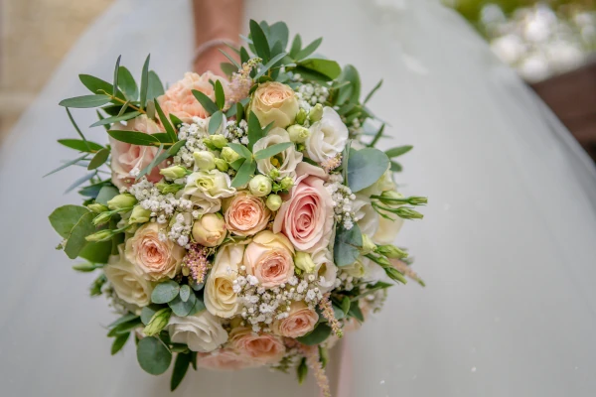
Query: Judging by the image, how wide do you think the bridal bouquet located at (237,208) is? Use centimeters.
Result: 28.5 cm.
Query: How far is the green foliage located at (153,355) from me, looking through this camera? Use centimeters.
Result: 58.8 cm.
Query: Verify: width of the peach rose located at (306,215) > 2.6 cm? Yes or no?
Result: Yes.
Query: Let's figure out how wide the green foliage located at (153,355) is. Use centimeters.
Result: 2.5 cm.
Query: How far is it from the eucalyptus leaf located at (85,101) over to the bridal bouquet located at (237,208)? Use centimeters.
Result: 14.6 cm.
